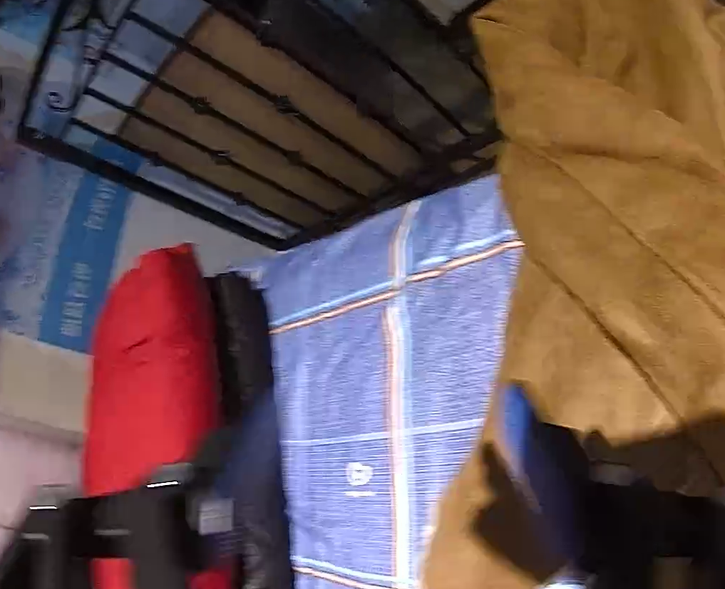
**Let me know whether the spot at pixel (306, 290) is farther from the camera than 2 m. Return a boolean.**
false

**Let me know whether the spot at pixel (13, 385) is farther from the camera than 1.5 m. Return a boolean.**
false

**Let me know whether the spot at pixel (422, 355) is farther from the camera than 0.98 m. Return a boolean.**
false

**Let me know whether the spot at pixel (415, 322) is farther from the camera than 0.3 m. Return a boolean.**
true

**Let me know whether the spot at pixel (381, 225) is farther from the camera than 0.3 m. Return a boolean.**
true

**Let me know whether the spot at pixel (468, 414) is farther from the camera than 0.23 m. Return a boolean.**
true

